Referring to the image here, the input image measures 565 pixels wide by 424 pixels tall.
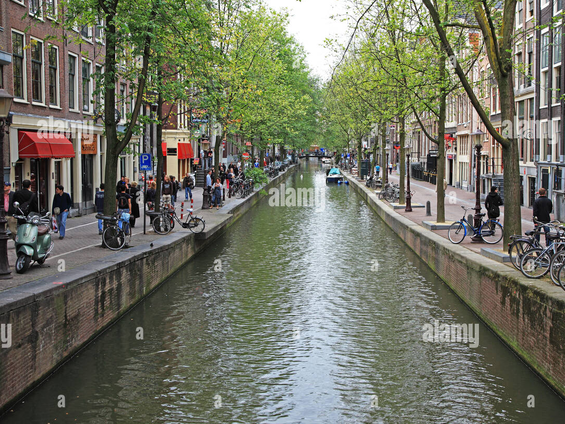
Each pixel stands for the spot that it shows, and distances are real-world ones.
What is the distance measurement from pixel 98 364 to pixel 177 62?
1190 cm

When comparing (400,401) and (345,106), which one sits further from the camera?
(345,106)

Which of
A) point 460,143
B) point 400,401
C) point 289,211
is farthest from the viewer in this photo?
point 460,143

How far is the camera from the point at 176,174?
169ft

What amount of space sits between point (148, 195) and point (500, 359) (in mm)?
17043

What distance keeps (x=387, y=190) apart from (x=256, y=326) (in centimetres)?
2747

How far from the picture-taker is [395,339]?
12550 mm

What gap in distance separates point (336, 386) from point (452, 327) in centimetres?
431

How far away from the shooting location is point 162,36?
18.3 metres

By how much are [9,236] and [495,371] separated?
8.63 m

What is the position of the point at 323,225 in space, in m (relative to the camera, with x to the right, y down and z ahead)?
(1.86, 0.63, 31.09)

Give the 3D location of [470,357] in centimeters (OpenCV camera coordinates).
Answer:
(316, 245, 1147)

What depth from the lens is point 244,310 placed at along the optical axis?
14.7m

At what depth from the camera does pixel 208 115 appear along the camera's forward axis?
32056 millimetres

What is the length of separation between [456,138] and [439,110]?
103ft

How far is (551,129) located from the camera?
3227 centimetres

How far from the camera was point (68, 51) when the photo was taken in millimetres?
29063

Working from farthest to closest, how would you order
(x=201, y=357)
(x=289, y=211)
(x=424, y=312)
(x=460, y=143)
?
(x=460, y=143)
(x=289, y=211)
(x=424, y=312)
(x=201, y=357)

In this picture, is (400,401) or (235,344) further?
(235,344)

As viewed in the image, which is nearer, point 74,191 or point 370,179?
point 74,191

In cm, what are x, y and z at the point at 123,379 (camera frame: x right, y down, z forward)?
(-237, 250, 1033)

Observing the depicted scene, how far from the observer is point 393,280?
18.2m

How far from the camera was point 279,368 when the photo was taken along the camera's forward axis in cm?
1083
